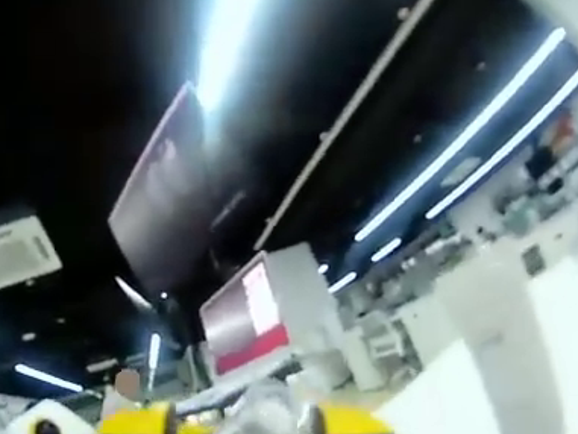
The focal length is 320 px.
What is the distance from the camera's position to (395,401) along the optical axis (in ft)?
1.814

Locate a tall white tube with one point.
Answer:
(515, 366)

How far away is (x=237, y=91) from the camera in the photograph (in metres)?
2.406

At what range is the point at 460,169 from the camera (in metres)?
4.987

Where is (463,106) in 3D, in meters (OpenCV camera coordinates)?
(2.387, -1.573, 3.697)

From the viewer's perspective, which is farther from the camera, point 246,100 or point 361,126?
point 361,126

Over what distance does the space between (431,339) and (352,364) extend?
1.265 metres

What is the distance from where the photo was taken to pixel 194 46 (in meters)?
1.783

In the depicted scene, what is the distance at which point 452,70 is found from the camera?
2997 mm

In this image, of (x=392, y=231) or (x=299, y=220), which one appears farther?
(x=392, y=231)

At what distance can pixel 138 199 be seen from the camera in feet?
2.940

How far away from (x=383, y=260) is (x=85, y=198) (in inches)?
185.87

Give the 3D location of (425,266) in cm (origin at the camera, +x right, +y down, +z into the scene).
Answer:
(231.7, 74.3, 498.0)

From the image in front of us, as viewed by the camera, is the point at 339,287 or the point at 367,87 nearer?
the point at 367,87

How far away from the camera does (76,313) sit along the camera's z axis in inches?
140.46

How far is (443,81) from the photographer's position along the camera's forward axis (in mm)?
3127

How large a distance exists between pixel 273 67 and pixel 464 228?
4.231 m

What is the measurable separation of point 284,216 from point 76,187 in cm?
291.6
